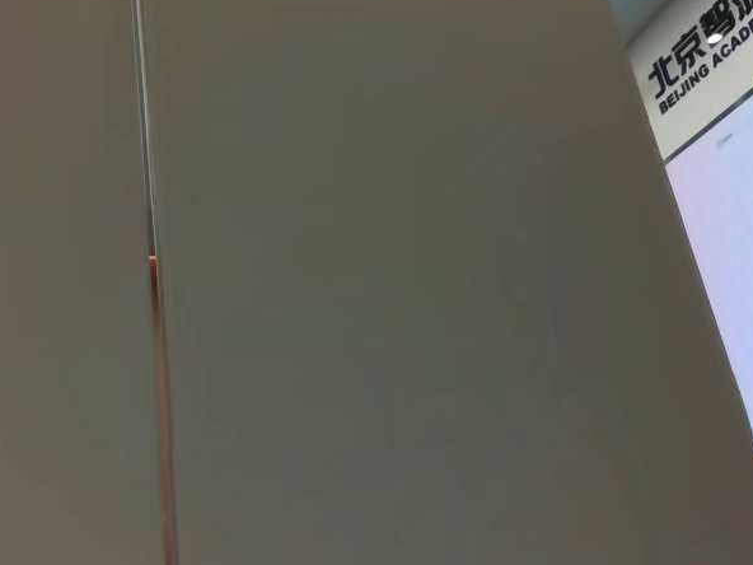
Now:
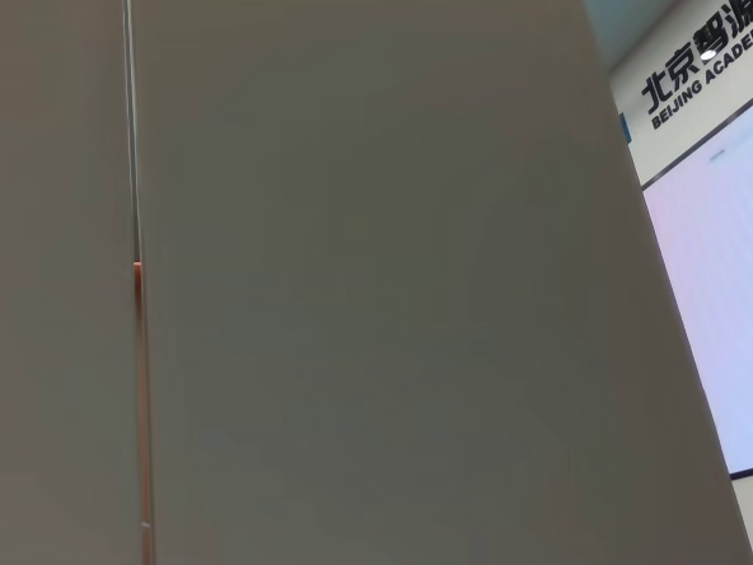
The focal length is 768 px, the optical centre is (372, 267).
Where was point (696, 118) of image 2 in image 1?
[703, 103]
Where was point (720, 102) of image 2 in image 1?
[727, 86]
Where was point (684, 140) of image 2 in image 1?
[692, 125]
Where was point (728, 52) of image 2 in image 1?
[735, 35]
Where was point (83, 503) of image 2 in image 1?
[103, 500]
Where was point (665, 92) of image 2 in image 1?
[672, 76]
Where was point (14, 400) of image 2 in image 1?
[32, 397]
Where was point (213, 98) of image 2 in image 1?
[224, 89]
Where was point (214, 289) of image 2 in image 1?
[230, 282]
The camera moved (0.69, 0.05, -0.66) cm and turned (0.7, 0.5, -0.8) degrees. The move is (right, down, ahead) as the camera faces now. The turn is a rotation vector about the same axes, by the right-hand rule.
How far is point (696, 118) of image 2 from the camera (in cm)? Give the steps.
Same point in image 1: (703, 103)
Lens distortion: small
Without the rotation = (703, 103) rotated by (-0.7, -0.5, 0.8) degrees = (696, 118)
Disparity in x = 696 - 696 = 0 px, too small to triangulate
Depth ≈ 597.3 cm
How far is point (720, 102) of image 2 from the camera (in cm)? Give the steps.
Same point in image 1: (727, 86)
Lens distortion: small
Without the rotation = (727, 86) rotated by (-0.7, -0.5, 0.8) degrees = (720, 101)
Disparity in y = 101 - 102 = -1 px, too small to triangulate
Depth ≈ 581.3 cm
